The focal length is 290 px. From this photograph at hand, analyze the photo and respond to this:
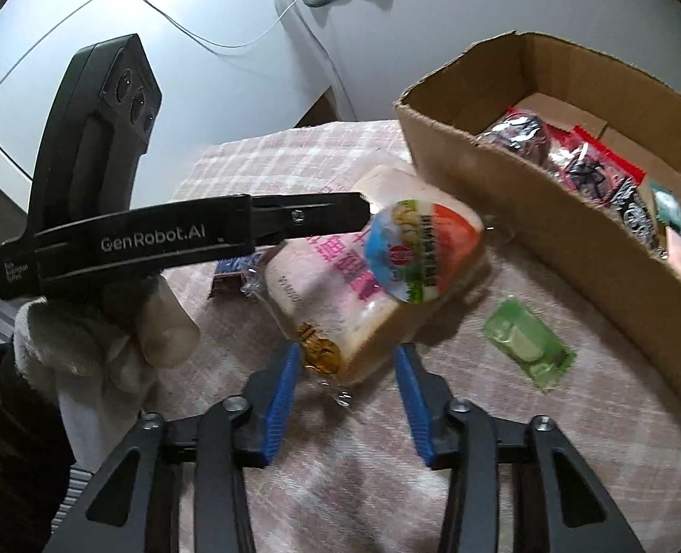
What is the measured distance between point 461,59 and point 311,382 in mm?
224

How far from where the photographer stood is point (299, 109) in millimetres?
595

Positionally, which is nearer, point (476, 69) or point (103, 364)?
point (103, 364)

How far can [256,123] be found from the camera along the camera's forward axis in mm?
513

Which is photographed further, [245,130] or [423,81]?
[245,130]

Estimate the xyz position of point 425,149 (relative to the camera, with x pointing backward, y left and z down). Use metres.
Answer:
(-0.137, -0.045, -0.067)

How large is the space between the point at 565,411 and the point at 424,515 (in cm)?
7.8

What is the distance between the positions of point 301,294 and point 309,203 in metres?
0.043

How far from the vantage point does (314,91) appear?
61.6 centimetres

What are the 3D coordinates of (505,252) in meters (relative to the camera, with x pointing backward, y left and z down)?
(-0.138, -0.088, -0.013)

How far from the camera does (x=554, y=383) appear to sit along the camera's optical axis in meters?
0.097

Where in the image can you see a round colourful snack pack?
[417,250]

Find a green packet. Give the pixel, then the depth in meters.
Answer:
[526,340], 0.111 meters

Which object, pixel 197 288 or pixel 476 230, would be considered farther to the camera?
pixel 197 288

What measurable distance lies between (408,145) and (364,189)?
0.130 feet

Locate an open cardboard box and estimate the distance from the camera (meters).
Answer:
[531,190], 0.090 meters

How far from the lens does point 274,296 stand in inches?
5.68

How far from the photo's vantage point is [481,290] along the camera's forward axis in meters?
0.135

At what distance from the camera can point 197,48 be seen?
0.348 meters

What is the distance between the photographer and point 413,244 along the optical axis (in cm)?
10.7
